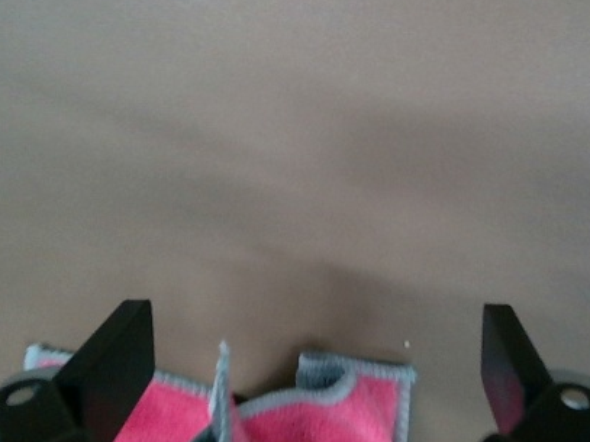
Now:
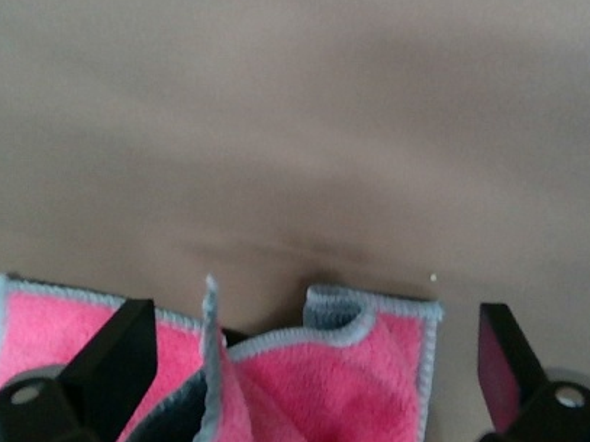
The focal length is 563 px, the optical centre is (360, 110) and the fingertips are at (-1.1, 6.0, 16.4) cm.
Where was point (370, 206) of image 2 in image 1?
[352, 283]
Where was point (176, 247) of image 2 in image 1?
[187, 318]
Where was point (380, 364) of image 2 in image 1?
[361, 421]
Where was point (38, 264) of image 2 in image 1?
[66, 335]
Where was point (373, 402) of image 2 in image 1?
out of view
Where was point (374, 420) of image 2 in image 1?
out of view
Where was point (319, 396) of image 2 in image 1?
out of view
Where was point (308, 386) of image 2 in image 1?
out of view
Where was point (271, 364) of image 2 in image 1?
[268, 422]
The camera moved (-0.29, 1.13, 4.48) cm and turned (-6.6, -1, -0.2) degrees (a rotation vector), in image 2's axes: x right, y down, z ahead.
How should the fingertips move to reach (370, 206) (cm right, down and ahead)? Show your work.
In image 1: (352, 283)
Lens distortion: small
Corrected for the turn = (352, 283) rotated by (6.6, 1, 0.2) degrees = (361, 214)
Shift in x = 361 − 370 = -9 px, too small to triangulate
Estimated depth ≈ 19.7 cm
Right of the camera = (x − centre x) × depth / focal length = (370 − 360) × 19.7 / 563 = 0.3 cm
Down from the camera = (y − centre y) × depth / focal length = (206 − 110) × 19.7 / 563 = 3.4 cm
Offset = (right, down, depth) − fingertips = (0.3, 3.4, 19.7) − (-1.1, 6.0, 16.4) = (1.4, -2.6, 3.3) cm
Between the fingers? no
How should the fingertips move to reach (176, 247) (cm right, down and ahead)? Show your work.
In image 1: (187, 318)
Lens distortion: small
Corrected for the turn = (187, 318) rotated by (6.6, 1, 0.2) degrees = (203, 246)
Shift in x = 203 − 176 = 27 px
Pixels from centre = 203 − 360 = -157 px
Depth = (focal length × move right − pixels from centre × move ahead) / shift = (563 × (-0.29) − (-157) × 4.48) / 27 = (-163.27 − (-703.36)) / 27 = 540.09 / 27 = 20.0 cm
Right of the camera = (x − centre x) × depth / focal length = (176 − 360) × 20.0 / 563 = -6.5 cm
Down from the camera = (y − centre y) × depth / focal length = (247 − 110) × 20.0 / 563 = 4.9 cm
Offset = (right, down, depth) − fingertips = (-6.5, 4.9, 20.0) − (-1.1, 6.0, 16.4) = (-5.4, -1.1, 3.6) cm
Between the fingers? no
